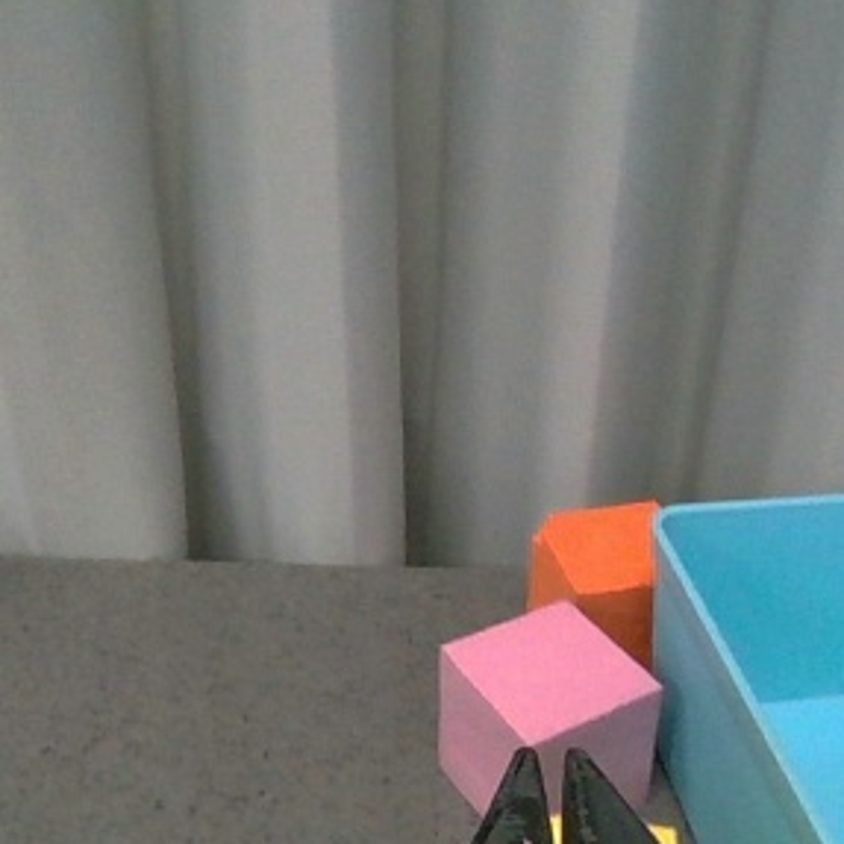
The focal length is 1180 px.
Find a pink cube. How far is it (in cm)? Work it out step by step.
Location: (545, 680)
Endpoints: (442, 705), (660, 705)
Apparent span = 660 - 442 = 218 px
Physical span ≈ 7.8 cm
Distance = focal length * physical span / apparent span = 1180 * 7.8 / 218 = 42.2 cm
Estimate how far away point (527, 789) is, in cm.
9.4
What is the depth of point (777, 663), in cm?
47.8
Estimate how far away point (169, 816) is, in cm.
43.8
